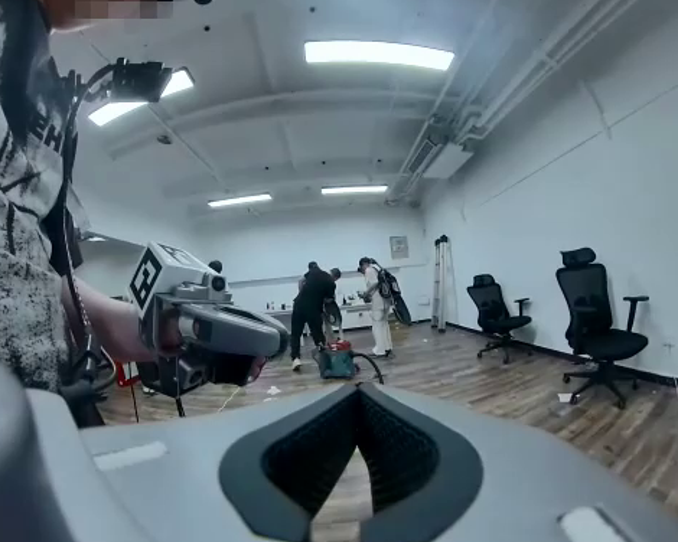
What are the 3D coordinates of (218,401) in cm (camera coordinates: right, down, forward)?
(-128.2, 134.5, 193.9)

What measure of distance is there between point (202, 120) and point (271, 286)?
3.623 metres

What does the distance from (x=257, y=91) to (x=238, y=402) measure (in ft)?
11.502

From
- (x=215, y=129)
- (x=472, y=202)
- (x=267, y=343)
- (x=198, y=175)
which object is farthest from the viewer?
(x=198, y=175)

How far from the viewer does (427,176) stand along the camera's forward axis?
11.266 ft

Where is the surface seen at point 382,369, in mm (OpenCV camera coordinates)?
(527, 1215, 2483)

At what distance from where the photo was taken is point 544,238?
1801 millimetres

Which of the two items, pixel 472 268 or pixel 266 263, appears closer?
pixel 472 268

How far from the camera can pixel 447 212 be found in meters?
3.951

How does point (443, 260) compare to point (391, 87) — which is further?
point (443, 260)

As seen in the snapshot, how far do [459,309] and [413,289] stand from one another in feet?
4.776

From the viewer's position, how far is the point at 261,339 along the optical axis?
0.179 metres

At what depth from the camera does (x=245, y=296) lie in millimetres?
5088

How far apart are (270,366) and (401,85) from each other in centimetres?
426.6

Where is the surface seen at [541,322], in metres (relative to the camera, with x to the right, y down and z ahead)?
(2.343, 0.591, 1.884)

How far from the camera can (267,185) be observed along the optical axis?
12.920 ft

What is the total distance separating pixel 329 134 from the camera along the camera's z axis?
3.122m

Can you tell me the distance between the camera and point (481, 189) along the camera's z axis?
9.267 feet

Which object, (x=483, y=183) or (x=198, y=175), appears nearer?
(x=483, y=183)

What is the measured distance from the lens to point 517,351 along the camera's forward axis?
7.024 ft

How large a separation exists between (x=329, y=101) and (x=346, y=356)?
3214 mm

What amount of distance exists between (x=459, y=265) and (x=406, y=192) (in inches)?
77.93

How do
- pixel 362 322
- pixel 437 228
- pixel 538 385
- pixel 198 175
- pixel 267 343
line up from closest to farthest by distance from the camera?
pixel 267 343 < pixel 538 385 < pixel 198 175 < pixel 437 228 < pixel 362 322
